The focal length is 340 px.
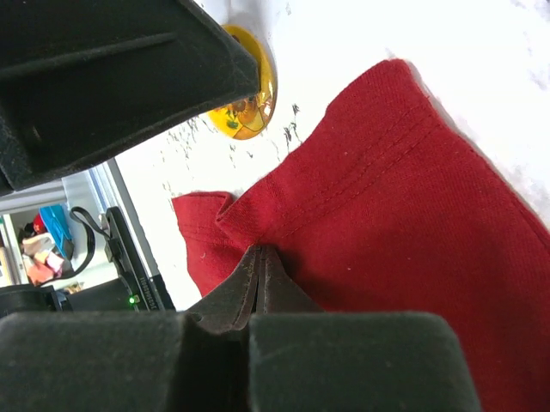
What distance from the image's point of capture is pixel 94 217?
0.44m

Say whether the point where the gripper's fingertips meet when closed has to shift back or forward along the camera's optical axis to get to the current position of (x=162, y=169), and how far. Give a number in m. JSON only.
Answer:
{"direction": "forward", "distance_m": 0.076}

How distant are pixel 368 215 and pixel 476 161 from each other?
32 mm

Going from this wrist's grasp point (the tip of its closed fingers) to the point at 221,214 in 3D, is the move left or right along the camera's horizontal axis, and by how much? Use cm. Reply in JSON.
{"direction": "left", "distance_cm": 2.0}

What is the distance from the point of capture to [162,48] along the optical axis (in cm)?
9.9

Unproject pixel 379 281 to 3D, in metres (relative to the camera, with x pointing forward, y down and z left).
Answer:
(0.102, 0.022, -0.031)

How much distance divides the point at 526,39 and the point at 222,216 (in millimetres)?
120

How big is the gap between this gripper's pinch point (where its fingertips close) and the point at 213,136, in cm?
6.2

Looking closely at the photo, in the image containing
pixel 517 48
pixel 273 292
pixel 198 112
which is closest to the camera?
pixel 517 48

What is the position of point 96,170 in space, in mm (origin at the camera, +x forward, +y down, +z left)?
(370, -41, 199)

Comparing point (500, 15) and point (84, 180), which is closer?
point (500, 15)

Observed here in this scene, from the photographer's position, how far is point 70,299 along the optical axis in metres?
0.31

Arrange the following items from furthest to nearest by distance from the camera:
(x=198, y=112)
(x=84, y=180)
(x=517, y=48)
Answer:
(x=84, y=180), (x=198, y=112), (x=517, y=48)

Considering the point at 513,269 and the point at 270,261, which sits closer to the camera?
the point at 513,269

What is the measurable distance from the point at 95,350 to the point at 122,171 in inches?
11.61

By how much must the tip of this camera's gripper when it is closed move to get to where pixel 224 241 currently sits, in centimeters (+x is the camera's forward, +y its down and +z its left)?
(1.8, -0.3, 2.0)

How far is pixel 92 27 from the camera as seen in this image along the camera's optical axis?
0.09 metres

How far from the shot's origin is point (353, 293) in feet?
0.36

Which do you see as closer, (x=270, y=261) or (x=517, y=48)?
(x=517, y=48)

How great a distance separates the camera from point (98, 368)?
0.03 meters

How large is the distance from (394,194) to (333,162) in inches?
0.85

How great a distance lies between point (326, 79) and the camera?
0.342ft

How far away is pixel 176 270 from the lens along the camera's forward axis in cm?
25.4

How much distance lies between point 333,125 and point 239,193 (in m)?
0.07

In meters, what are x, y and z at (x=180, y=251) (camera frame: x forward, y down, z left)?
(0.239, 0.031, 0.069)

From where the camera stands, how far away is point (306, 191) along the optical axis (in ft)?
0.38

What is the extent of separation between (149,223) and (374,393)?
26.9 centimetres
